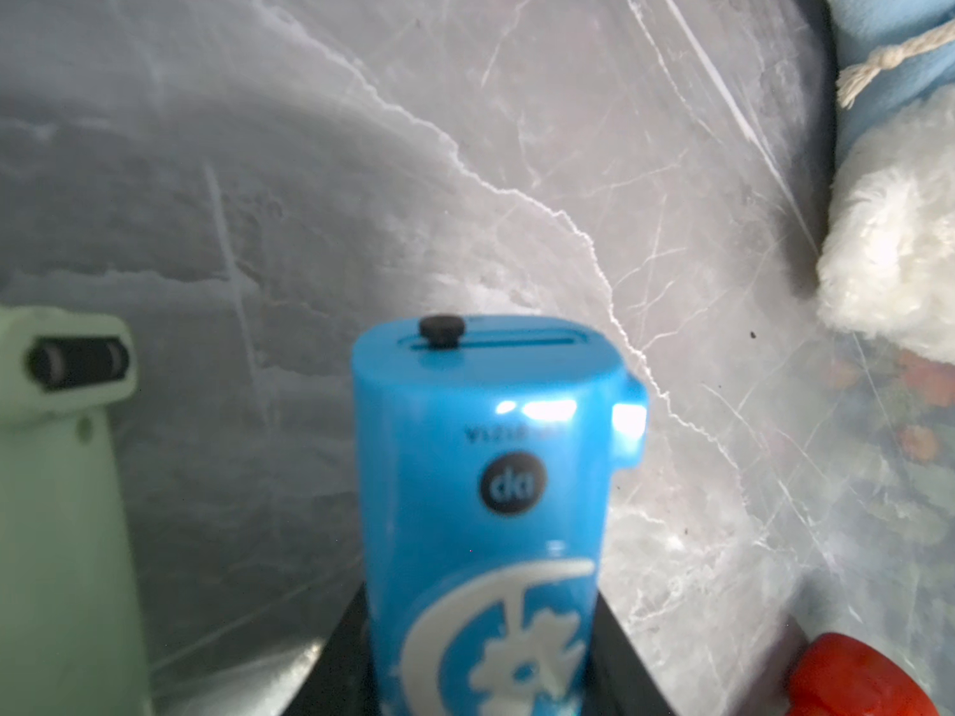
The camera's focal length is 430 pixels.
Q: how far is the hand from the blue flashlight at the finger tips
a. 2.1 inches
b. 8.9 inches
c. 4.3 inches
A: a. 2.1 inches
